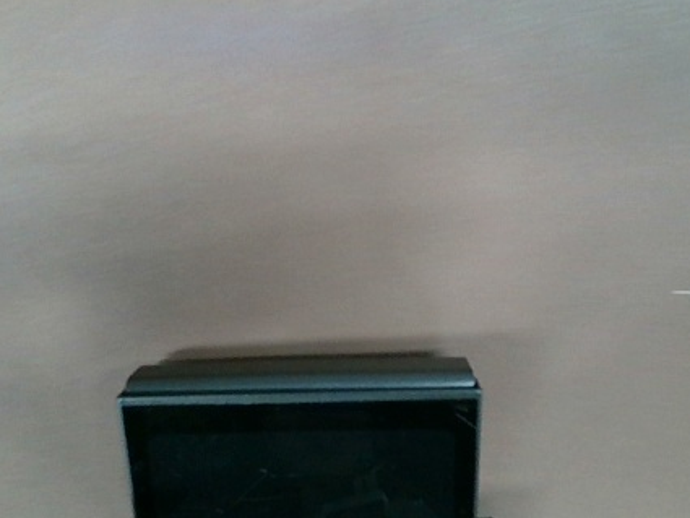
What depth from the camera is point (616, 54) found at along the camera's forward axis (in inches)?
5.09

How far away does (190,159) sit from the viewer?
0.432 feet

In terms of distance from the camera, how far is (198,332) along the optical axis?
0.141m

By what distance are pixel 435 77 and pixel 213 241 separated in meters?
0.057

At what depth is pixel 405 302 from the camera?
141mm

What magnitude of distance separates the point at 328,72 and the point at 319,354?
61 mm

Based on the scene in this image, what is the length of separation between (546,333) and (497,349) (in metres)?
0.012

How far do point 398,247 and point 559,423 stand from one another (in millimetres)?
60

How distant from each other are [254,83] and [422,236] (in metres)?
0.047

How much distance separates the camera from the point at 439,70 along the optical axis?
0.424 ft

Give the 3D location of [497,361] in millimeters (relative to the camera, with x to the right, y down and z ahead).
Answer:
(36, 24, 145)

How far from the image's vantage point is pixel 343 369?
0.417 feet

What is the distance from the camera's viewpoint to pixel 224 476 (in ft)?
0.406

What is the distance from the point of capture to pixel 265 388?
0.399ft

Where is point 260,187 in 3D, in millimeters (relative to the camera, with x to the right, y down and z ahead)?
(-18, -15, 134)

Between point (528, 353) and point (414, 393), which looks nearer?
point (414, 393)

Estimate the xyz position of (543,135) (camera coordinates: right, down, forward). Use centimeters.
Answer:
(4.1, -2.6, 13.3)

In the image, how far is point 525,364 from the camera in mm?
146

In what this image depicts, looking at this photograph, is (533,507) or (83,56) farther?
(533,507)

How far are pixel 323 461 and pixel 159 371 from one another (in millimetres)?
39

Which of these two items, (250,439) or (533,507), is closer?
(250,439)
